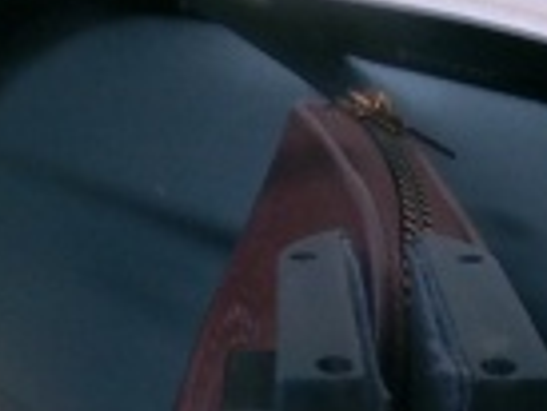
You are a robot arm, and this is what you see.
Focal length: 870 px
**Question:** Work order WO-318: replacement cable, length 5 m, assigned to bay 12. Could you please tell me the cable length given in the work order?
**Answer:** The cable length given in the work order is 5 m.

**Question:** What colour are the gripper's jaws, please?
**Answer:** The gripper's jaws are grey.

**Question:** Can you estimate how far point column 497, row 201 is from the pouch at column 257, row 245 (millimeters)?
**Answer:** 68

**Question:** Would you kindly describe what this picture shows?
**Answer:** A gripper with two grey jaws is at the zipped edge of a reddish pouch, above a dark bluish surface.

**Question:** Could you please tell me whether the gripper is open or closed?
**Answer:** Partly open, around an item.

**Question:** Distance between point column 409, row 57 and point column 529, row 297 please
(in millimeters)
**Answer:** 68

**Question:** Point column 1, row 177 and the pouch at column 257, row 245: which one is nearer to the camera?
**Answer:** pouch at column 257, row 245

